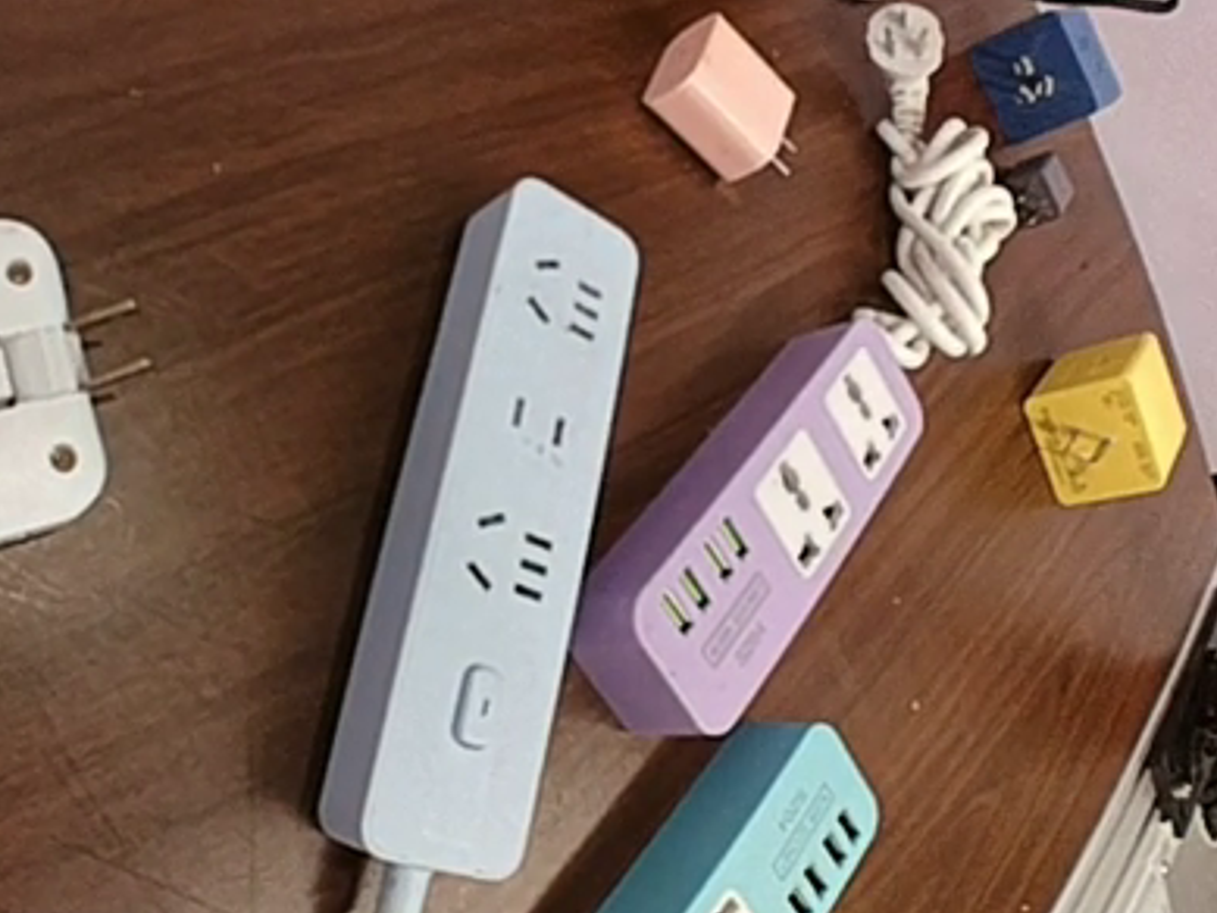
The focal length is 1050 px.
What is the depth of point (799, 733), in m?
0.295
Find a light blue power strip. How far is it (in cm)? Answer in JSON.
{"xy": [483, 533], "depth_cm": 24.2}
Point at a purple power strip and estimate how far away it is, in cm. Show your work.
Pixel: (749, 533)
Opposite edges: (676, 474), (829, 583)
Size in the image = √((829 − 676)² + (583 − 474)²) = 188 px
Real size ≈ 5.7 cm
Distance from the camera = focal length × real size / size in the image = 1050 × 5.7 / 188 = 31.8 cm
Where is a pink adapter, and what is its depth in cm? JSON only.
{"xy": [724, 92], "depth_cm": 33.0}
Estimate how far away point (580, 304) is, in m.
0.273
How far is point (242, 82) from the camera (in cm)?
25.6
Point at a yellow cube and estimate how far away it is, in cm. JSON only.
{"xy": [1105, 414], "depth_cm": 44.1}
